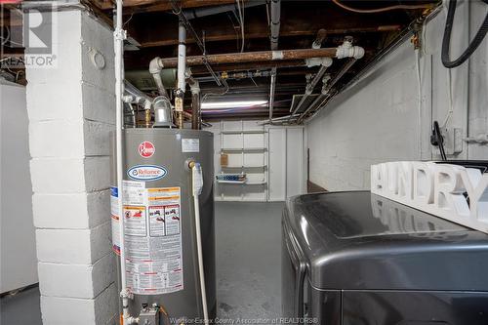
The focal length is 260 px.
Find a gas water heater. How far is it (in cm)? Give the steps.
Position in the image: (165, 223)
Opposite edges: (163, 128), (169, 323)
Size in the image = √((169 - 163)² + (323 - 128)²) = 195 px
Physical size ≈ 101.0 cm
Depth = focal length · physical size / size in the image = 260 · 101.0 / 195 = 134.7 cm
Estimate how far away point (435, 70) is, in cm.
150.8
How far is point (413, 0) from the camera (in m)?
1.524
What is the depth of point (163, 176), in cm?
133.6
